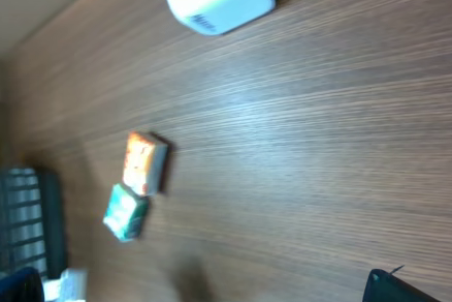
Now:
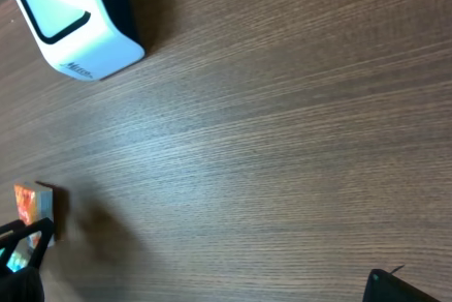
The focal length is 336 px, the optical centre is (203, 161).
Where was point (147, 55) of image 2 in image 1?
[276, 7]
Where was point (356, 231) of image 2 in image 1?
out of view
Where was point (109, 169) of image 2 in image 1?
[222, 126]
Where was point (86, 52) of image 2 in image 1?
[215, 2]
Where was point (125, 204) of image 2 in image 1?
[234, 163]
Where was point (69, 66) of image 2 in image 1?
[195, 19]
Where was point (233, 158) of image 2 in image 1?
[363, 126]
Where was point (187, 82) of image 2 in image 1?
[318, 38]
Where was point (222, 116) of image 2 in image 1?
[356, 78]
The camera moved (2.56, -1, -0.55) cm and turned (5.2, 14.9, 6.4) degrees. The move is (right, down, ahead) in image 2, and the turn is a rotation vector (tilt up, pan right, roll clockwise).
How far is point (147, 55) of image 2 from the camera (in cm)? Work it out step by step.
In image 1: (276, 7)
Lens distortion: small
Corrected for the turn = (276, 7) rotated by (-5.2, -14.9, -6.4) degrees = (172, 43)
Parallax in x = 172 - 147 = 25 px
Pixels from centre = 172 - 203 = -31 px
Depth = (focal length * move right - pixels from centre * move ahead) / parallax = (336 * 2.56 - (-31) * (-0.55)) / 25 = (860.16 - 17.05) / 25 = 843.11 / 25 = 33.7 cm
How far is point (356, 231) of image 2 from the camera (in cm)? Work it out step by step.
In image 1: out of view, so can't triangulate
Depth by eye ~ 25.6 cm
